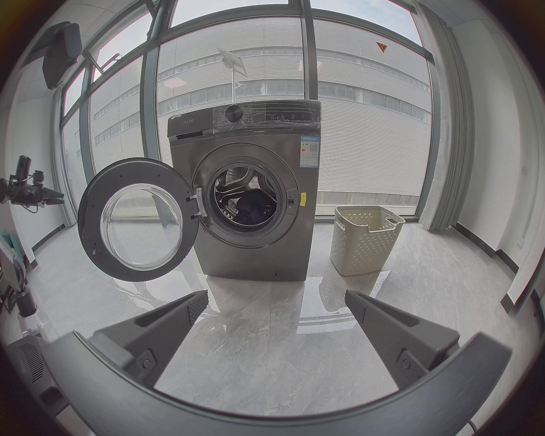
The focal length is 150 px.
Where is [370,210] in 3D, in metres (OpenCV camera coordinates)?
(0.641, -0.052, 0.861)

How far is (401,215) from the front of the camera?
141.7 cm

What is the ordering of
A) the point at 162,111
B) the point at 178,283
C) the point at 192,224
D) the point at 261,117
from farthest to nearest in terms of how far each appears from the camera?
the point at 162,111 → the point at 178,283 → the point at 192,224 → the point at 261,117

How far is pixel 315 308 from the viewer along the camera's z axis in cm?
61.4

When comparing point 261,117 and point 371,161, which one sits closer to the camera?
point 261,117

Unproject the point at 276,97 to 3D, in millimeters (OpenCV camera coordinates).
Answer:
(26, -991, 1004)

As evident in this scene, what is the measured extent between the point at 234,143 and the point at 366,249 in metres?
0.787

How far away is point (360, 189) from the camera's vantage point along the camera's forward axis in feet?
4.268

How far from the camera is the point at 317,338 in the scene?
48.4cm

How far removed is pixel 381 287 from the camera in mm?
673

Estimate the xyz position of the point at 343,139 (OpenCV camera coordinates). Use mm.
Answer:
(595, -669, 1088)

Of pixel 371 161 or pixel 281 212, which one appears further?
pixel 371 161

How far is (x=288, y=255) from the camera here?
680 mm

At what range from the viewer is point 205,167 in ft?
1.727

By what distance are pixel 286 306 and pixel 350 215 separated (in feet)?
2.150

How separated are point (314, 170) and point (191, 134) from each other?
478mm

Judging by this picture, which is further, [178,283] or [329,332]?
[178,283]

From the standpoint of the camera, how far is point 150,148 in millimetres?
1053

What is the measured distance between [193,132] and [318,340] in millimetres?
943

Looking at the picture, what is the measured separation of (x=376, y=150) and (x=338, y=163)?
0.405m

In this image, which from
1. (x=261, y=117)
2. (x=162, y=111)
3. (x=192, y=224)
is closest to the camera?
(x=261, y=117)

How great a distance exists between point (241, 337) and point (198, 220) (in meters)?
0.520

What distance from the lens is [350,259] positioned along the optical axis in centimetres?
71.9
